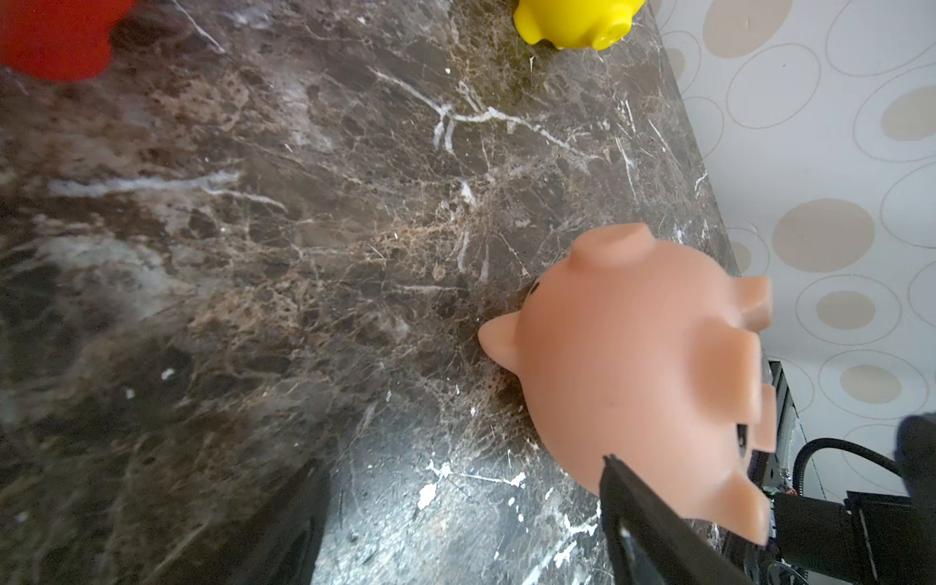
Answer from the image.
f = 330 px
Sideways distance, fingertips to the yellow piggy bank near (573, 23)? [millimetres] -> right: 82
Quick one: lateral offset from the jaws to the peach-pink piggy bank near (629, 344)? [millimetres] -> right: 59
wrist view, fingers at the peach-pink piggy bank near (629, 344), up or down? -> up
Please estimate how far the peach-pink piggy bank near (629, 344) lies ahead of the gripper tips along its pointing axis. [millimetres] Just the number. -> 34
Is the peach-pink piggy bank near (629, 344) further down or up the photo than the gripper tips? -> up
